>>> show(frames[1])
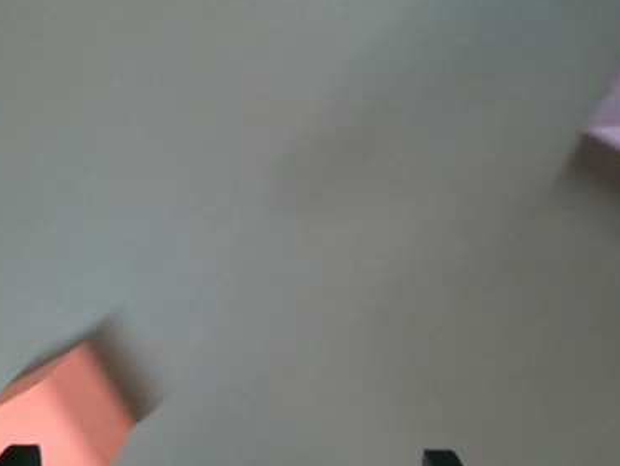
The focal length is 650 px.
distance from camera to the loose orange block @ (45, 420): 33 centimeters
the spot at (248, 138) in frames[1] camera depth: 37 centimeters
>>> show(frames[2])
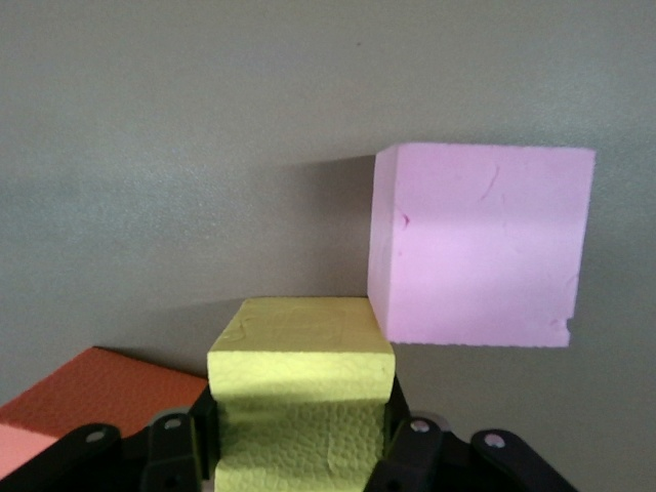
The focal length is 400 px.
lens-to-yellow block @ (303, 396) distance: 12 centimeters
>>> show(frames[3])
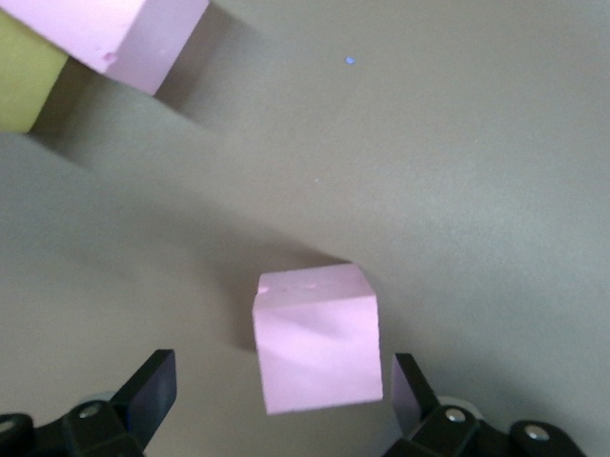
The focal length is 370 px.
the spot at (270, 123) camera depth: 22 centimeters
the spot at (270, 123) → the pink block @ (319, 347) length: 13 centimeters
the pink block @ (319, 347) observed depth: 19 centimeters
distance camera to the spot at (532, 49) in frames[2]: 17 centimeters
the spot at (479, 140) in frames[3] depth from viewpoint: 23 centimeters
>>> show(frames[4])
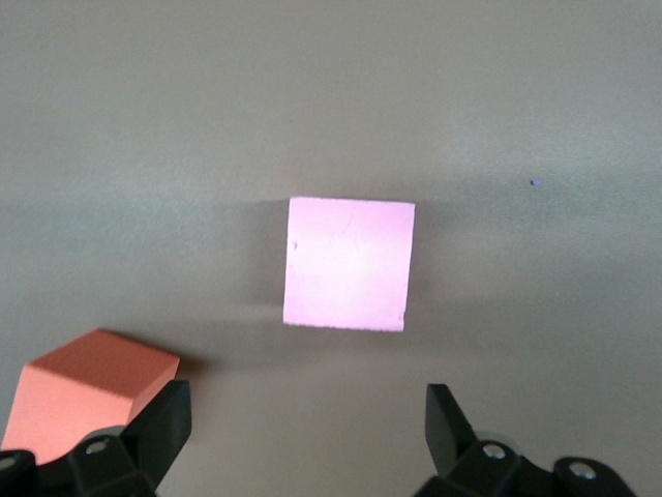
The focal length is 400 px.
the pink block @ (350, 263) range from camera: 20 centimeters
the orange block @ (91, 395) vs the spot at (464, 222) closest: the orange block @ (91, 395)
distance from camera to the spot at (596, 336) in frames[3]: 26 centimeters
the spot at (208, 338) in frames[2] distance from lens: 19 centimeters
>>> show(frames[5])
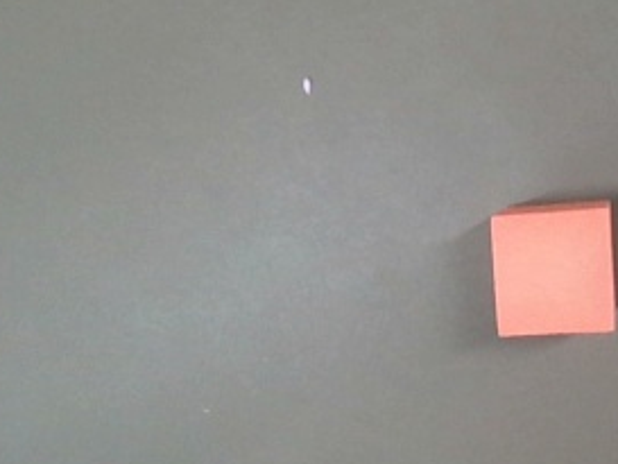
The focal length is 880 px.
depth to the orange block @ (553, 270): 43 centimeters
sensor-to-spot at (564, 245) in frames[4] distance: 25 centimeters
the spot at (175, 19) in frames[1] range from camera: 36 centimeters
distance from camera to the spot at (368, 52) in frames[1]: 36 centimeters
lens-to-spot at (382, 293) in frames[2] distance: 14 centimeters
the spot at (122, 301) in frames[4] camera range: 26 centimeters
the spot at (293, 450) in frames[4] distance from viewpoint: 27 centimeters
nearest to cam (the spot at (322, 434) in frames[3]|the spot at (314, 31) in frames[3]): the spot at (314, 31) in frames[3]
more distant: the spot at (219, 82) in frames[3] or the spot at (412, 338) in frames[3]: the spot at (412, 338) in frames[3]
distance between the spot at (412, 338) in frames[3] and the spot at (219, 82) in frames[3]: 21 centimeters
